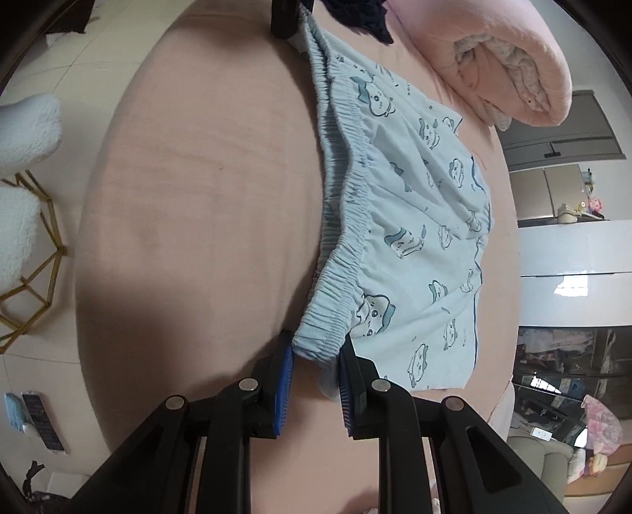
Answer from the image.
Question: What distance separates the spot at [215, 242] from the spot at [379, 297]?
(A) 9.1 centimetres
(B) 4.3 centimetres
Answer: (A) 9.1 centimetres

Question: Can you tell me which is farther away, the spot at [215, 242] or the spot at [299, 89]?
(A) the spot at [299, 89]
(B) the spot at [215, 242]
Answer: (A) the spot at [299, 89]

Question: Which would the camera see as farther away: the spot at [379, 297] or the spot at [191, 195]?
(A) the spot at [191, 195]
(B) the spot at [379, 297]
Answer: (B) the spot at [379, 297]

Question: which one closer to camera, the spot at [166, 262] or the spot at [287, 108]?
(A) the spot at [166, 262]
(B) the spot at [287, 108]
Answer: (A) the spot at [166, 262]

